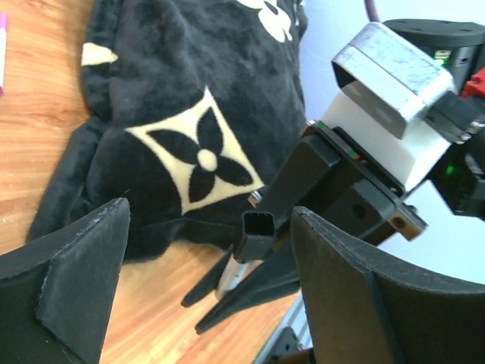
how far the pale pink cap at column 0, row 22 from gripper fingers
Measure in inches.
14.7

